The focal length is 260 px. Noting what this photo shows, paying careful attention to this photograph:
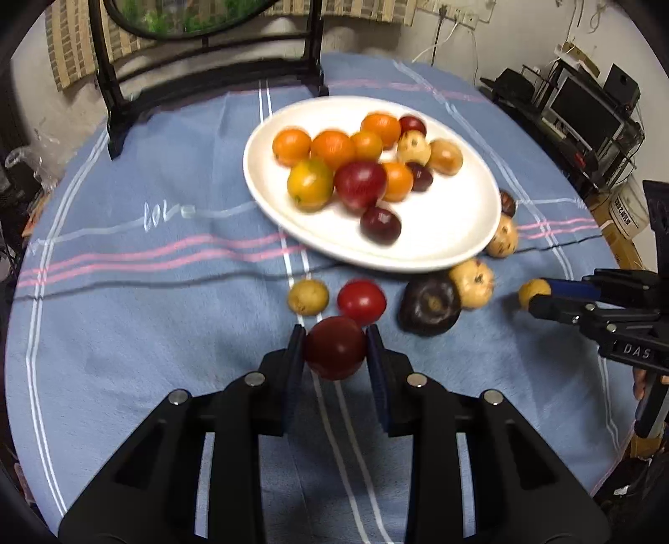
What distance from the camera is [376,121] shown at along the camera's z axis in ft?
0.798

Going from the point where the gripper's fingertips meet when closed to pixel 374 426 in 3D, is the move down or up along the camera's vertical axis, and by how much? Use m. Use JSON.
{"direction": "down", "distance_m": 0.069}

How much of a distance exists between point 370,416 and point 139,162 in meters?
0.369

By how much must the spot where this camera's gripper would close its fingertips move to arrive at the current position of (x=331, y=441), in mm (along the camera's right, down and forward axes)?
(-1, 75, 3)

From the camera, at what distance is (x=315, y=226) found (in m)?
0.203

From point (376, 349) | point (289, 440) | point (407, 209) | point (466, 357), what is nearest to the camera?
point (376, 349)

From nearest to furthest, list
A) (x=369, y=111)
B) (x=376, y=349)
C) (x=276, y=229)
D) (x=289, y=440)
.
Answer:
1. (x=376, y=349)
2. (x=289, y=440)
3. (x=276, y=229)
4. (x=369, y=111)

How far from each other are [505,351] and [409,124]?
256 millimetres

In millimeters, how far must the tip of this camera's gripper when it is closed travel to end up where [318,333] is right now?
18

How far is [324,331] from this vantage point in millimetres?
114

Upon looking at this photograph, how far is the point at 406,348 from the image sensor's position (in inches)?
6.77

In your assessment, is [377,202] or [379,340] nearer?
[379,340]

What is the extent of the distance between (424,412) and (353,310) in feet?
0.333

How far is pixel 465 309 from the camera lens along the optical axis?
190 millimetres

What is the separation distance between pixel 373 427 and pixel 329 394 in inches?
1.44

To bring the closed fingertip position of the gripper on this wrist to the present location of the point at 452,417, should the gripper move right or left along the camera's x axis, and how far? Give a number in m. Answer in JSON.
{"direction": "right", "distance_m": 0.034}

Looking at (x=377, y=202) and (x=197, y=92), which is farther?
(x=197, y=92)

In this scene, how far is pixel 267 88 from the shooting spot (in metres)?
0.359

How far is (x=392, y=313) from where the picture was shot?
18.4cm

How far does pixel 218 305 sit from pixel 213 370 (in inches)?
1.86

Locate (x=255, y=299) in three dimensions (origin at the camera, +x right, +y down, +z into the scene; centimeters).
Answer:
(-5.6, 2.4, 17.5)

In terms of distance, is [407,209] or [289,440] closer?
[289,440]

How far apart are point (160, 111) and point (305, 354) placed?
45.5 centimetres

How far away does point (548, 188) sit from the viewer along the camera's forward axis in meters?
0.288

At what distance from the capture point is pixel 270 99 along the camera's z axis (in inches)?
13.19

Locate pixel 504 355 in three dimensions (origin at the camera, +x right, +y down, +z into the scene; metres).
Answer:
(0.141, 0.074, 0.169)

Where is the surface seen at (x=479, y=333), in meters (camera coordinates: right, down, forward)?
(0.118, 0.055, 0.179)
